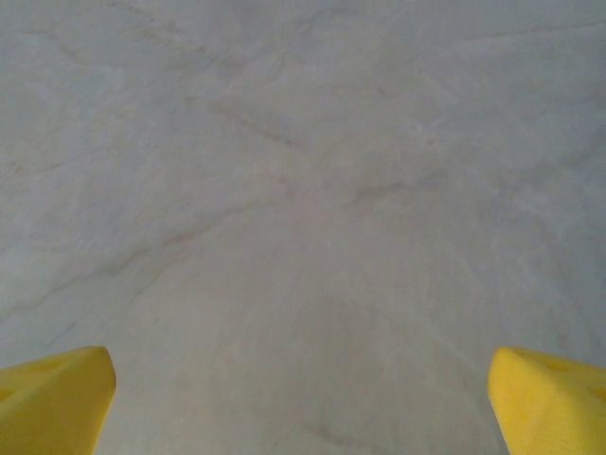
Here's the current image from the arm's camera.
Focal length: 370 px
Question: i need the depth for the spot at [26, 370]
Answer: 0.078 meters

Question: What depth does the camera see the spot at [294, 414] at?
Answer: 0.118 meters

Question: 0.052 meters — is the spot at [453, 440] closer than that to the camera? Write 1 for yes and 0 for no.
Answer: 0

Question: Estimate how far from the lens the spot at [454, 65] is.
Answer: 0.143 meters

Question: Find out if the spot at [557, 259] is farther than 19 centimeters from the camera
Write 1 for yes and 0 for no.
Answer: 0

